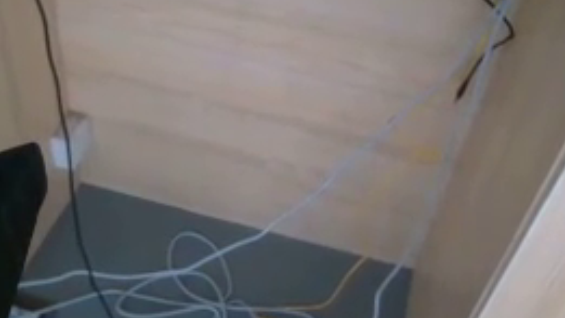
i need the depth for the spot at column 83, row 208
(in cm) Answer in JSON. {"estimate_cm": 141.9}
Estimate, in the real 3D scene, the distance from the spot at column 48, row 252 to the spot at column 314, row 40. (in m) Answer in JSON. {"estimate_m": 0.673}
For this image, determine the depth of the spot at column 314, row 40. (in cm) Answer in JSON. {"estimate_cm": 108.3}
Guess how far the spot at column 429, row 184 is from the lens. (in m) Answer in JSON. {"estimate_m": 1.223}
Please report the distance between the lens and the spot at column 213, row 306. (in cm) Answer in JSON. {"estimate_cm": 129.0}
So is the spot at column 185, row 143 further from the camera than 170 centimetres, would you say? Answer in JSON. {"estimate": false}
